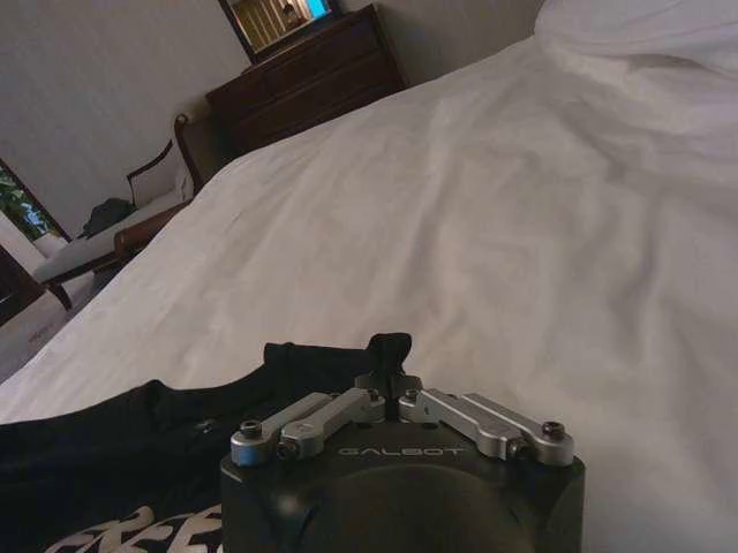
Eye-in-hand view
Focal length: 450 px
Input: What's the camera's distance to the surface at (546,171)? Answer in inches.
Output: 18.1
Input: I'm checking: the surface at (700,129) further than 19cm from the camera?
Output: yep
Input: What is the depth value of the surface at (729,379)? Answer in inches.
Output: 8.9
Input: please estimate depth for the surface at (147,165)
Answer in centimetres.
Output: 354.3
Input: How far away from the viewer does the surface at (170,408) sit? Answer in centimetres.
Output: 40.8
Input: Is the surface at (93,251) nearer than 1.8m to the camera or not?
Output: nope
